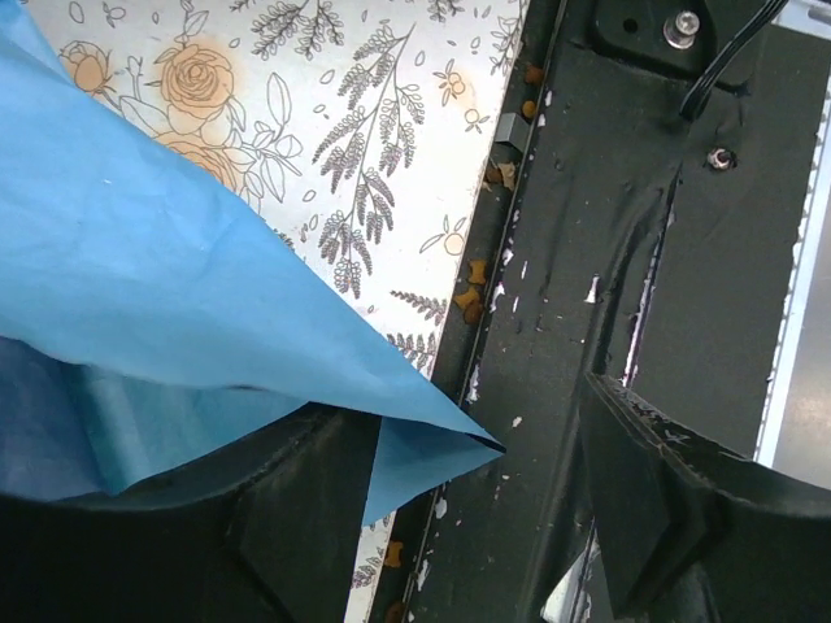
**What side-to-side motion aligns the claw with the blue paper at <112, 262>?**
left: 7 centimeters

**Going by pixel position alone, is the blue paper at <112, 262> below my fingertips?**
no

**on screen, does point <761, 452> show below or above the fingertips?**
below

